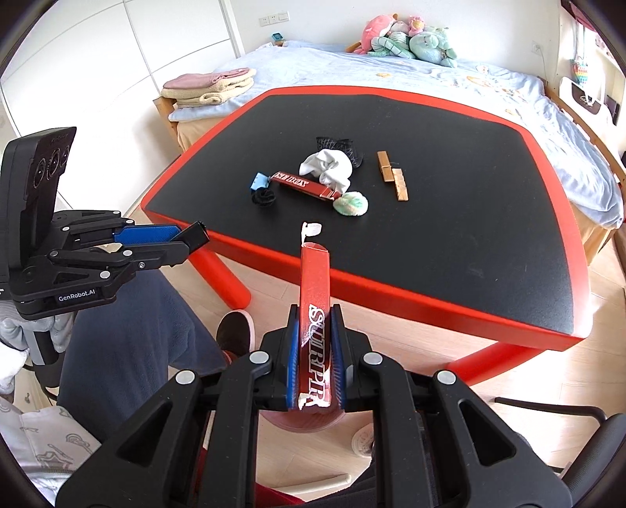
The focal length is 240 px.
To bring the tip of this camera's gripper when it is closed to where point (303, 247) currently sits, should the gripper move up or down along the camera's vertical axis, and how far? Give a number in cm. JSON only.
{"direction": "up", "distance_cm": 3.9}

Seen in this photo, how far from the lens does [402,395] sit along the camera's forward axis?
5.9 cm

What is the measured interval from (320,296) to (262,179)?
9.30 inches

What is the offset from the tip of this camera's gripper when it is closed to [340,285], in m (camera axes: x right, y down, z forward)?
(0.025, -0.006, 0.097)

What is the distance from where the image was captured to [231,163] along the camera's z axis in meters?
0.365

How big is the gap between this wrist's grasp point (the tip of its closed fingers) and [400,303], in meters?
0.112

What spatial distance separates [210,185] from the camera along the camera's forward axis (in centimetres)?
34.0

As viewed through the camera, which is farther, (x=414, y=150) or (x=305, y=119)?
(x=305, y=119)

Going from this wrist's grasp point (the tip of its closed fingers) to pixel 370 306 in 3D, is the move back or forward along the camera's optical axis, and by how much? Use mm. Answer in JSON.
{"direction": "forward", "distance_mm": 104}

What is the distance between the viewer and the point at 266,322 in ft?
2.293

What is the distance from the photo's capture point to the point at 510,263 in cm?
19.2

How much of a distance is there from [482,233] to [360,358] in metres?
0.228

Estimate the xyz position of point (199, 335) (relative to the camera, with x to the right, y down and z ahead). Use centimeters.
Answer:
(-19.0, 13.8, 35.5)

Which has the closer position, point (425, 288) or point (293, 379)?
point (293, 379)

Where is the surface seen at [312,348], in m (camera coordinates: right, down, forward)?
(0.000, 0.043, 0.103)

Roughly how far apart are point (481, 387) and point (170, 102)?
160.4 centimetres

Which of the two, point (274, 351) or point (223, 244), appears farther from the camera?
point (223, 244)

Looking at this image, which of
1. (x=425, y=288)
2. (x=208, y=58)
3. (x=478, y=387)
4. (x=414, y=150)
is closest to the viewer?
(x=425, y=288)

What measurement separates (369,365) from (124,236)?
0.642ft

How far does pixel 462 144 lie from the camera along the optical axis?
0.315 metres

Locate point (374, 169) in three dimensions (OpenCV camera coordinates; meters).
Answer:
(0.082, -0.112, 0.301)

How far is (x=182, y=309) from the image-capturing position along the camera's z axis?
12.50 inches

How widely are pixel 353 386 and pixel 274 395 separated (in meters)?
0.026

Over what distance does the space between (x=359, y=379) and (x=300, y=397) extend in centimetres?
3.6

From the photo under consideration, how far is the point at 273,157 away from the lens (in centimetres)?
35.2

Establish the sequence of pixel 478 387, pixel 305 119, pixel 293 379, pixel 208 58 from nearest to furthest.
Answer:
pixel 293 379 < pixel 305 119 < pixel 478 387 < pixel 208 58

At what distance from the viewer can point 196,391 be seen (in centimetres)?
6.1
